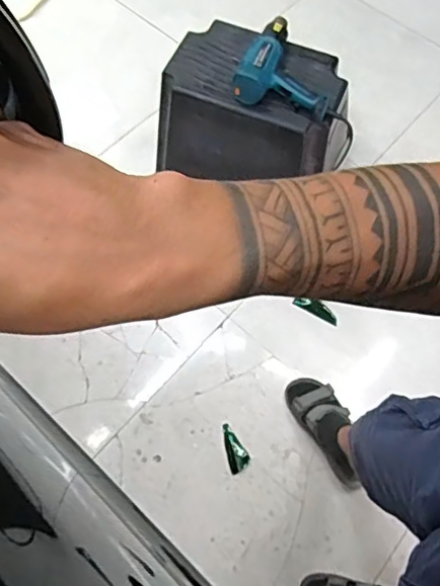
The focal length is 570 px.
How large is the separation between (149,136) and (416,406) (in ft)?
3.640

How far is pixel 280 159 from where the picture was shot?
1.267m

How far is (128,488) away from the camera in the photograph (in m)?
1.272

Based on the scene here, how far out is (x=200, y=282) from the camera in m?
0.200

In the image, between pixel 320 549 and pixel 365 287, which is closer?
pixel 365 287

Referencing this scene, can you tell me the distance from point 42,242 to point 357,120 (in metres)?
1.633

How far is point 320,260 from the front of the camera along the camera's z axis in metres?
0.220

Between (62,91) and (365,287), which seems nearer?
(365,287)

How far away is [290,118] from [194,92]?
0.216 meters

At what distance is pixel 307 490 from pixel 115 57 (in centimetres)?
139.1

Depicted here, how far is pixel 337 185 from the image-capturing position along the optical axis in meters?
0.231

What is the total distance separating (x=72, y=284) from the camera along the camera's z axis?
183 mm

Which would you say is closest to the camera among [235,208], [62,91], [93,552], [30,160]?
[30,160]

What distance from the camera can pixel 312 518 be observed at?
125.0 cm

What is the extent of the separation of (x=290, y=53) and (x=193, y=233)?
1193mm

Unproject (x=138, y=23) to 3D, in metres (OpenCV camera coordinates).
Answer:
(-0.273, -0.907, 1.849)

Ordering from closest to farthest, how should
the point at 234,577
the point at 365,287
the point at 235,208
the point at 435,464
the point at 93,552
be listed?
the point at 235,208 → the point at 365,287 → the point at 93,552 → the point at 435,464 → the point at 234,577

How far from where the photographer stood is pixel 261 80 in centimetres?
112.8

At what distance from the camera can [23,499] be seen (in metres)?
0.446

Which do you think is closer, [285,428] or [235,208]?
[235,208]

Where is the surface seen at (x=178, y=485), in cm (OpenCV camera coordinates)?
(-8.5, 40.4, 127.4)

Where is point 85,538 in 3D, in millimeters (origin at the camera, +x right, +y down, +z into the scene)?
(-102, 185, 463)

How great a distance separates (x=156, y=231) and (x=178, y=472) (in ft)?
3.825
